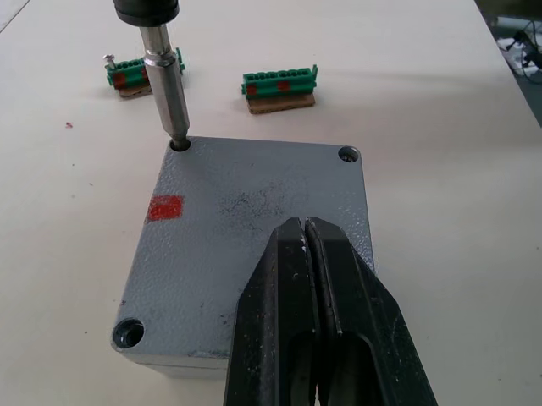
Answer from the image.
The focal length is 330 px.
Operator: What distance is there between the lid near column 255, row 194 and point column 252, row 233?
Robot: 14 mm.
Operator: Which is at less depth: point column 346, row 138 or point column 252, row 233?
A. point column 252, row 233
B. point column 346, row 138
Robot: A
Operator: Tell me the depth offset from point column 182, row 393 to point column 124, row 106.
A. 84 mm
B. 50 mm
Robot: A
Operator: Distance of point column 175, row 252 relative to point column 182, row 393?
A. 31 mm
B. 156 mm
C. 91 mm
D. 53 mm
Robot: D
